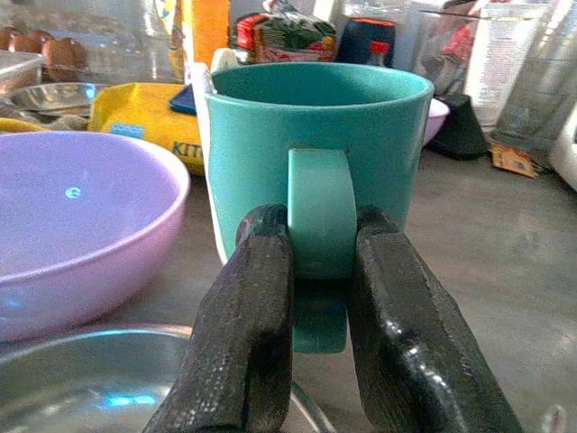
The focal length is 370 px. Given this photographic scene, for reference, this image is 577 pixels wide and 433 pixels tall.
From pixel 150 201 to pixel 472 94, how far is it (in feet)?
1.379

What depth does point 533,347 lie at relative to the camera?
20.3 centimetres

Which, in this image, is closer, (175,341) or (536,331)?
(175,341)

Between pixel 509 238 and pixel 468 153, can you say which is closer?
pixel 509 238

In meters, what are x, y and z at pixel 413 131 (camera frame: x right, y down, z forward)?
(0.038, -0.024, 0.112)

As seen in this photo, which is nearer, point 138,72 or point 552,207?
point 552,207

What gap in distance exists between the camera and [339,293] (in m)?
0.082

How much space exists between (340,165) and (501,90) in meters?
0.454

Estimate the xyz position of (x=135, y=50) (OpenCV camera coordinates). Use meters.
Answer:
(-0.245, -0.255, 0.576)

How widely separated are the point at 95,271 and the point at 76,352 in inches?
1.39

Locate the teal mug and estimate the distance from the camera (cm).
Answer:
(316, 117), 9.4 cm

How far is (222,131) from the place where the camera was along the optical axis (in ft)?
0.361

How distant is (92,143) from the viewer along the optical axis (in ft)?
0.757

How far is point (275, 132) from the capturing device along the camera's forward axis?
98 millimetres

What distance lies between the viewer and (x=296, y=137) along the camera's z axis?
9.8 cm

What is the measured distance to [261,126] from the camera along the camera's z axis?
0.099 meters

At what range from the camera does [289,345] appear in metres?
0.062

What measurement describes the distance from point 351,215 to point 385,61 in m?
0.461
